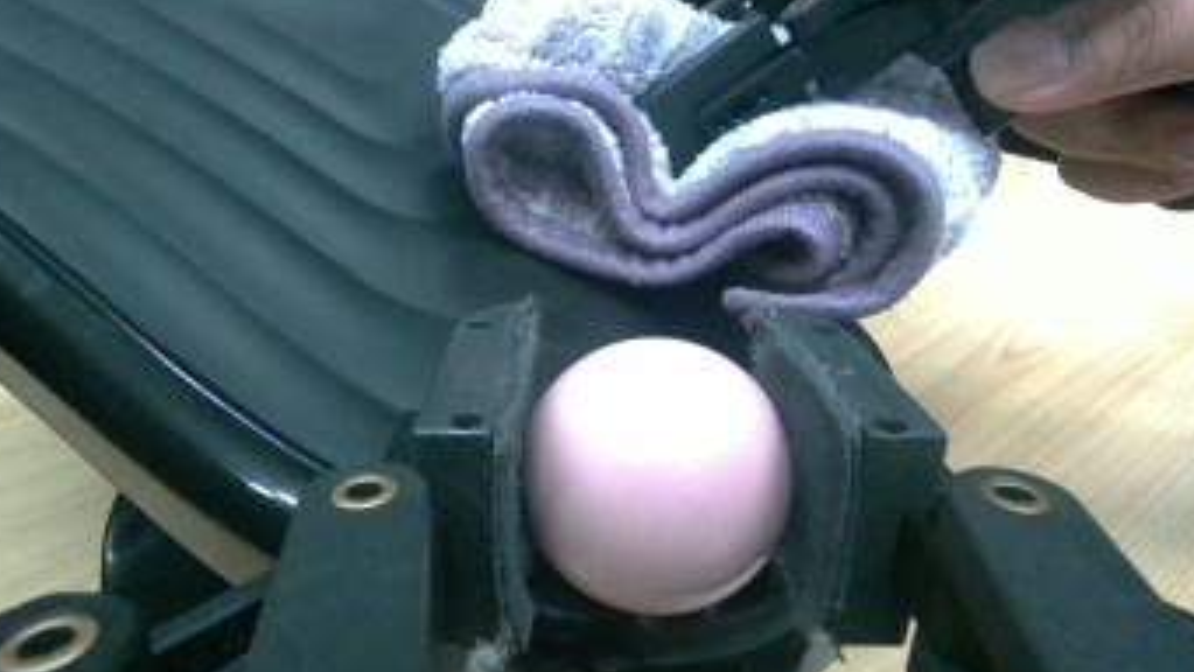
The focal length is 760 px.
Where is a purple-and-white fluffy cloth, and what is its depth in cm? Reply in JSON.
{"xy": [824, 201], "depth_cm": 15.3}
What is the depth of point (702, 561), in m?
0.083
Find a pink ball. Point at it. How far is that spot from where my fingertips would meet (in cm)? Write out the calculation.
Where the fingertips would meet: at (639, 397), depth ≈ 11.4 cm
Pink ball: at (660, 456), depth ≈ 8.3 cm
Ahead = object depth − fingertip depth = 8.3 − 11.4 = -3.1 cm
Right of the fingertips ≈ 0.0 cm
Down from the fingertips ≈ 0.4 cm
Total distance = √(ahead² + right² + down²) = √((-3.1)² + 0.0² + 0.4²) = 3.1 cm
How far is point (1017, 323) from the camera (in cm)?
34.9
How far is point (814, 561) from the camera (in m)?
0.084
